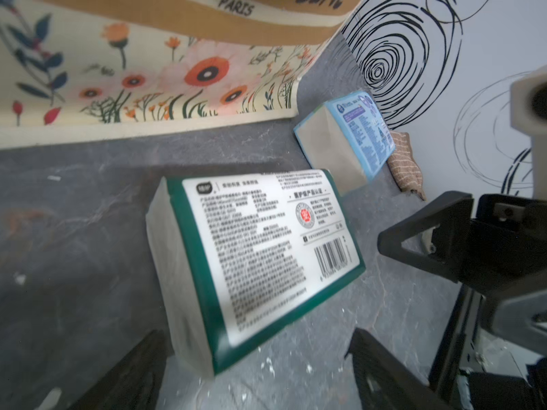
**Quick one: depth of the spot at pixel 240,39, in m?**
0.135 meters

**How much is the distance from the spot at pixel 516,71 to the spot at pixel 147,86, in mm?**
641 millimeters

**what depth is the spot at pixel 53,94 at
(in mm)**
113 millimeters

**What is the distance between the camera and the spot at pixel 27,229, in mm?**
111 millimeters

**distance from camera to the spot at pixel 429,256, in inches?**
7.7 inches

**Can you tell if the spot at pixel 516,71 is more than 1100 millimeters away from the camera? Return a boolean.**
false

